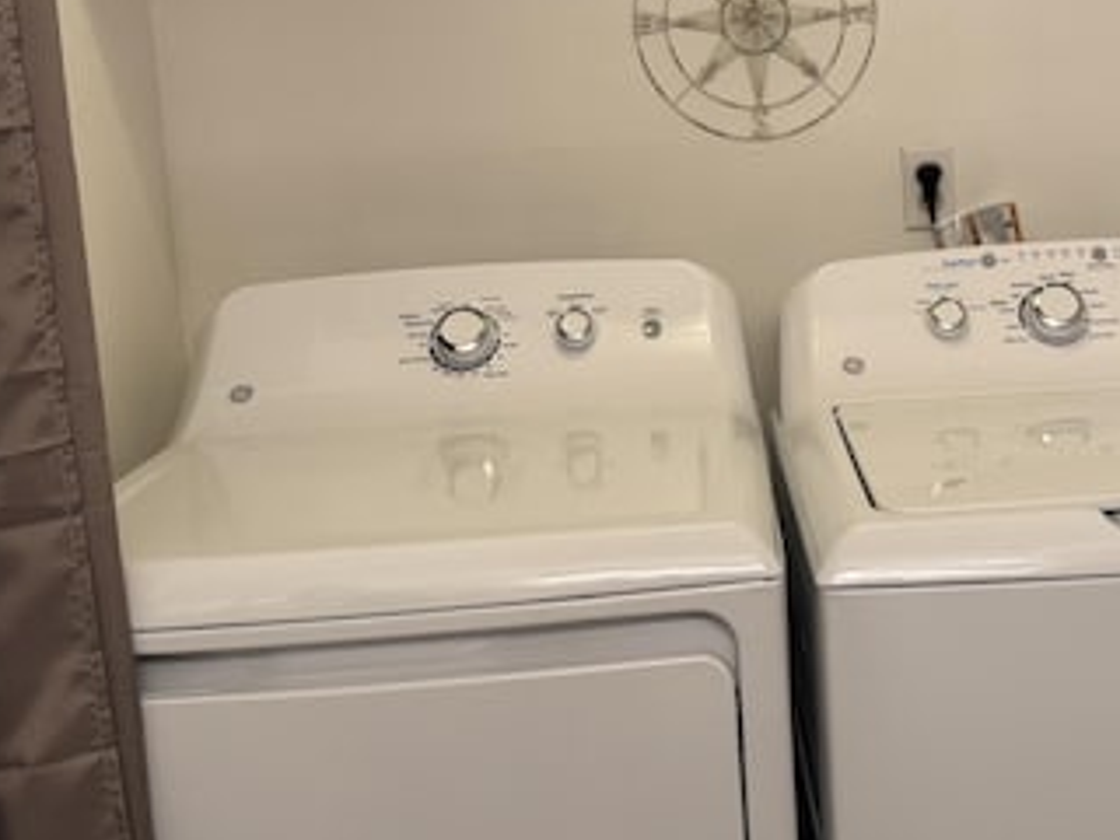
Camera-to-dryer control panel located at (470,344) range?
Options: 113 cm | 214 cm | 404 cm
214 cm
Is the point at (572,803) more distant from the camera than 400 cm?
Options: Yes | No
No
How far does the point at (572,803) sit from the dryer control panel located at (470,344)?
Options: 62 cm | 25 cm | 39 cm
62 cm
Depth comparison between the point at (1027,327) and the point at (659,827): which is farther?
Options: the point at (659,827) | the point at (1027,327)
the point at (1027,327)
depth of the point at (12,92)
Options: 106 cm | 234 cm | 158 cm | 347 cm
158 cm
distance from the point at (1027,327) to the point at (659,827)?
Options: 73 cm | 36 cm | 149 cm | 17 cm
73 cm
